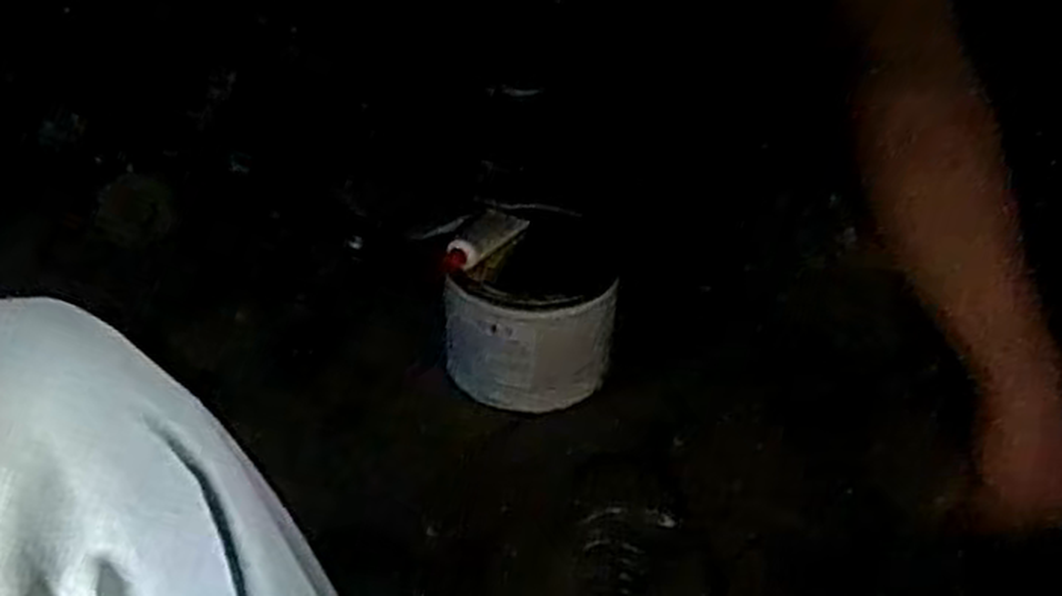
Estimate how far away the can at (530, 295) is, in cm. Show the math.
Edges: (530, 203), (530, 412)
Real span ≈ 20.6 cm
Span in pixels = 412 - 203 = 209 px
Focal length ≈ 1020 px
Depth = focal length * real span / span in pixels = 1020 * 20.6 / 209 = 100.5 cm
